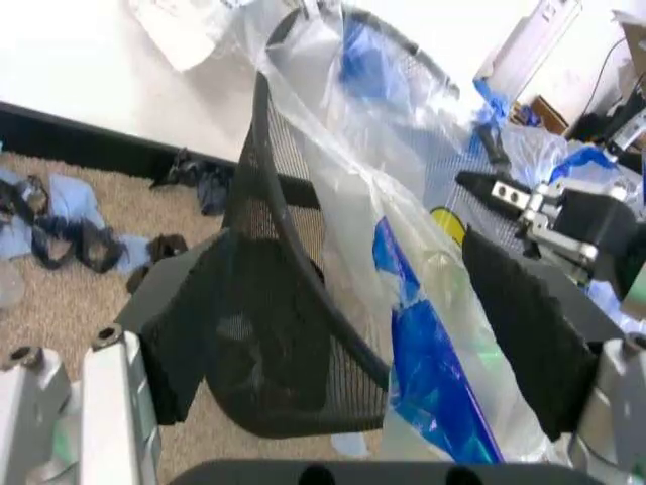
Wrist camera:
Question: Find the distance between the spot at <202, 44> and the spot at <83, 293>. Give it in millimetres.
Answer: Around 247 millimetres, point to point.

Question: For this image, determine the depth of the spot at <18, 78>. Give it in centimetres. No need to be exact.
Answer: That's 37 centimetres.

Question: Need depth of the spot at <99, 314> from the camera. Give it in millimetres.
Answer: Roughly 365 millimetres from the viewpoint.

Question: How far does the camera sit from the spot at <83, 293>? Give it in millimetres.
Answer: About 366 millimetres from the camera.

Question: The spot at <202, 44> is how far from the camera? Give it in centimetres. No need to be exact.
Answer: I'd say 35 centimetres.

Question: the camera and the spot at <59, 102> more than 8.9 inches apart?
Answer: Yes.

